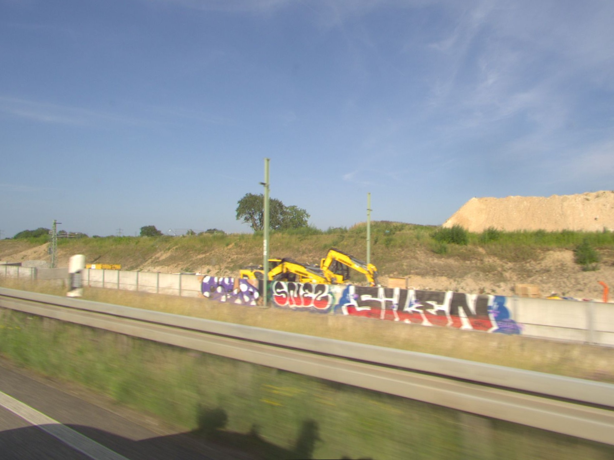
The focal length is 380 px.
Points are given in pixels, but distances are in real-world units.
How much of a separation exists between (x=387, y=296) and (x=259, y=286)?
25.6ft

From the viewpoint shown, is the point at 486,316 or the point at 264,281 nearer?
the point at 486,316

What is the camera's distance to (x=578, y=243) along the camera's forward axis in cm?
3991

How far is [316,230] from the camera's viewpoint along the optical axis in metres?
54.4

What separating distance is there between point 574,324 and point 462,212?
1950 inches

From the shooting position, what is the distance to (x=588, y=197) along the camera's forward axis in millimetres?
53316

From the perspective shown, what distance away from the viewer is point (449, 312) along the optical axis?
15923 millimetres

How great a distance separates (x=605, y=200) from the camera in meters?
51.7

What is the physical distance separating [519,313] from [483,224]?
45671 millimetres

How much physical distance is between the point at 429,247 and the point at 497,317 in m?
30.6

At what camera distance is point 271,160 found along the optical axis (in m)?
22.1

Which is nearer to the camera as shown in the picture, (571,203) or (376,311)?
(376,311)

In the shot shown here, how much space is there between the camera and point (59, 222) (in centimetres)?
6649

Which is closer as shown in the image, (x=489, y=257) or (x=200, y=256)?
(x=489, y=257)

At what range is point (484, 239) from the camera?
44822 millimetres

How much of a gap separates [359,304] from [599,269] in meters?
30.8

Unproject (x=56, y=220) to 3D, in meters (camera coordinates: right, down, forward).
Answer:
(-42.00, -1.57, 66.11)

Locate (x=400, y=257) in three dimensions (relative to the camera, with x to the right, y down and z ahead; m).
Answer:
(11.00, 3.09, 43.36)

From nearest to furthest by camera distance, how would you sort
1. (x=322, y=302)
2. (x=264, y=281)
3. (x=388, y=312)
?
(x=388, y=312) < (x=322, y=302) < (x=264, y=281)

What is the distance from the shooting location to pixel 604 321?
1277cm

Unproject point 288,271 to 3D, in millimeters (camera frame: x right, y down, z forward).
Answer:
(-1301, 2834, 26416)

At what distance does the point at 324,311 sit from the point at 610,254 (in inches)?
1370

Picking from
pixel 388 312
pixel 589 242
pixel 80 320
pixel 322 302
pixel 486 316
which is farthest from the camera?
pixel 589 242
